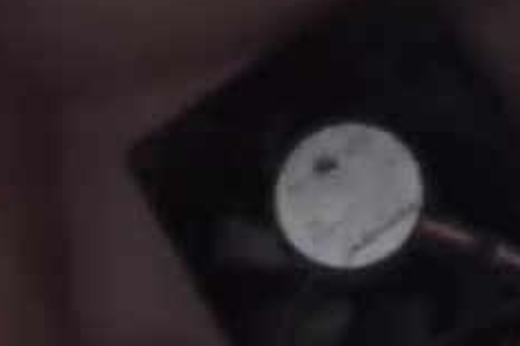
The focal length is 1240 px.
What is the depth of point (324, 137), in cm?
31.0
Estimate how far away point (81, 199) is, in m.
0.354
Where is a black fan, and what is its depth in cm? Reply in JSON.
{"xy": [362, 217], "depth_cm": 30.2}
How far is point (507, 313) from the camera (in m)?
0.303
